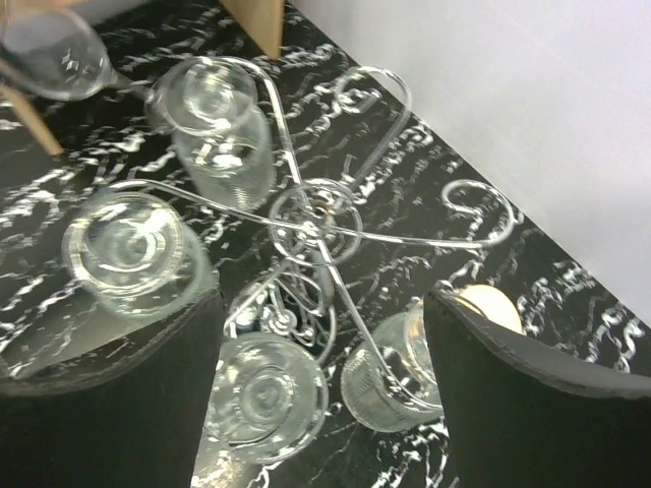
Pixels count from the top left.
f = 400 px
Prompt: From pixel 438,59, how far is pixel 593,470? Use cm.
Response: 65.0 cm

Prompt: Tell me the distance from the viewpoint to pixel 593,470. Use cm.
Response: 6.1 cm

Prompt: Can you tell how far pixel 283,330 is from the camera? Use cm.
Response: 52.0 cm

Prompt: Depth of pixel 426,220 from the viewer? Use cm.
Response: 64.0 cm

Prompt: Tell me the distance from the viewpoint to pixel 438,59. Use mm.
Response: 609 mm

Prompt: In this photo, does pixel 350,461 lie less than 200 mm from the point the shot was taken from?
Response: no

